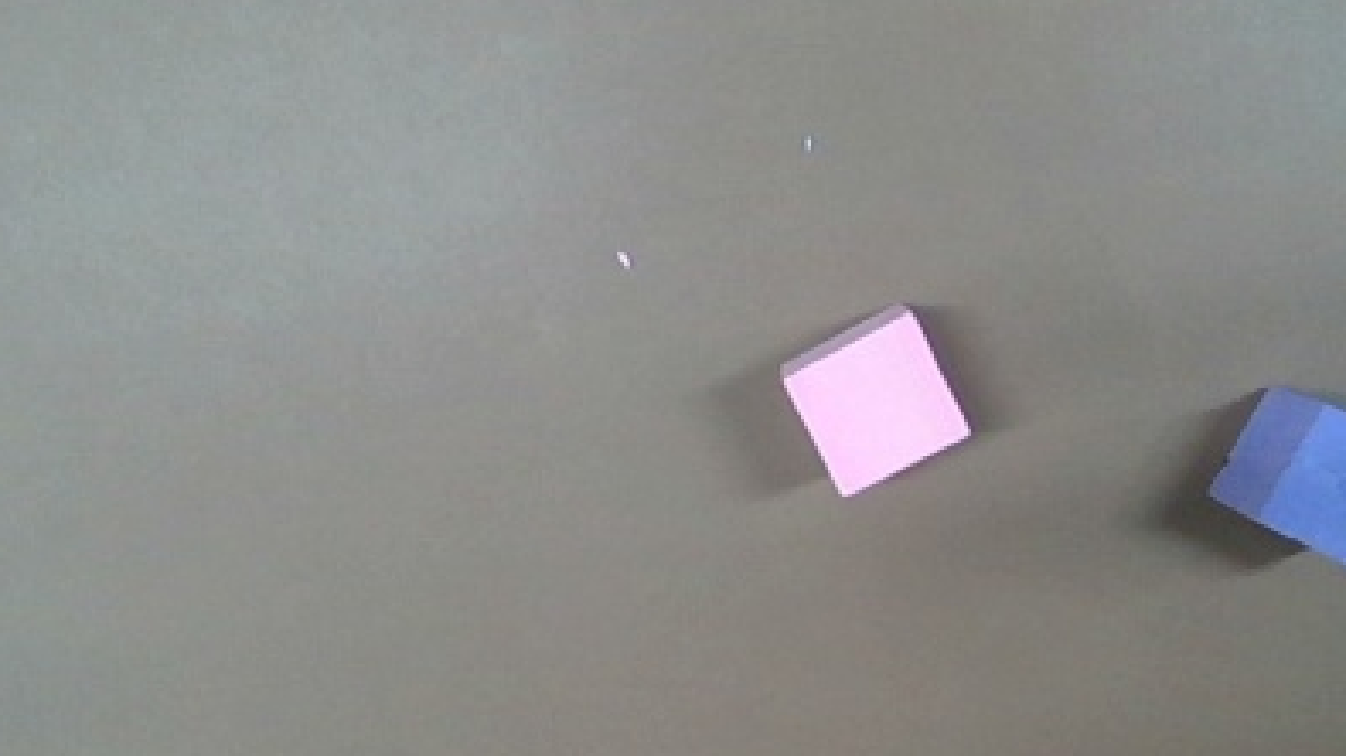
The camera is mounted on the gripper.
Along the camera's viewing axis, the pink block located at <870, 389> is 22in out.
